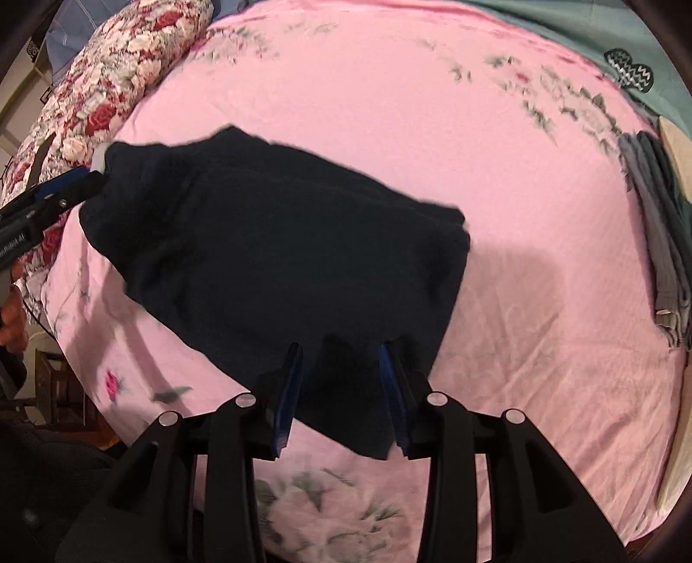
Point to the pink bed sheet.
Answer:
(519, 303)

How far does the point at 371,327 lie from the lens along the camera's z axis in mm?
149

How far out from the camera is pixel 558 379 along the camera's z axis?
136 millimetres

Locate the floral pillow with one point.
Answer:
(108, 87)

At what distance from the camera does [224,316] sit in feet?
0.535

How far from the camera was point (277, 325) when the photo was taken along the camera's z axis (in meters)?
0.157

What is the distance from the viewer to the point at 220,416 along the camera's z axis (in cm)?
6.4

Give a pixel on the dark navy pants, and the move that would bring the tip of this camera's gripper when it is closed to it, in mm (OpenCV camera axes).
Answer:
(277, 256), offset (-41, -53, 33)

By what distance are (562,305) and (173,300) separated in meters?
0.296

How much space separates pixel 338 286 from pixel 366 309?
0.021 metres

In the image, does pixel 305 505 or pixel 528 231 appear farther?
pixel 528 231

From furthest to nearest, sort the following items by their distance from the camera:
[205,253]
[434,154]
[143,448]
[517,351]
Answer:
1. [434,154]
2. [205,253]
3. [517,351]
4. [143,448]

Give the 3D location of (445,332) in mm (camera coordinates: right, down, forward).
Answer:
(63, 30, 152)

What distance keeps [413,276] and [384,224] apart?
0.037 meters

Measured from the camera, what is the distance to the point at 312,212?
0.166 meters

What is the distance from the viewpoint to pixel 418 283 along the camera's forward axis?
0.501ft

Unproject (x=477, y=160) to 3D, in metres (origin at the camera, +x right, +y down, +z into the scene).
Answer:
(0.119, -0.107, 0.194)

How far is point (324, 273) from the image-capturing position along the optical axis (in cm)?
15.8

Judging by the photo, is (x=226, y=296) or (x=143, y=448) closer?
(x=143, y=448)

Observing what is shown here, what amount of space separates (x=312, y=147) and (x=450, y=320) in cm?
18.6
